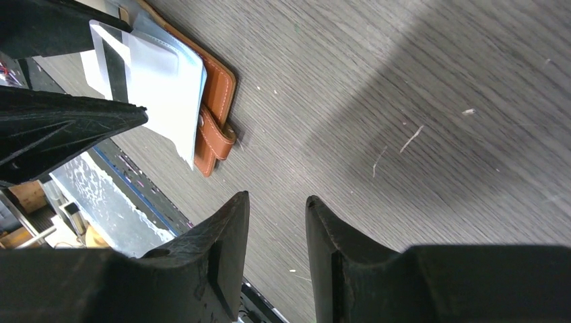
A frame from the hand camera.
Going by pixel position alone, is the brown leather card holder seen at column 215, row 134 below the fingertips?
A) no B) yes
A)

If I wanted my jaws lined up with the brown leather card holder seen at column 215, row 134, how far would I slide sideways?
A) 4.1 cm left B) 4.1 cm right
A)

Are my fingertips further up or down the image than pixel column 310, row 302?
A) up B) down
A)

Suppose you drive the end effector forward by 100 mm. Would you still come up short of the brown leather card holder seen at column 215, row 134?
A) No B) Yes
A)

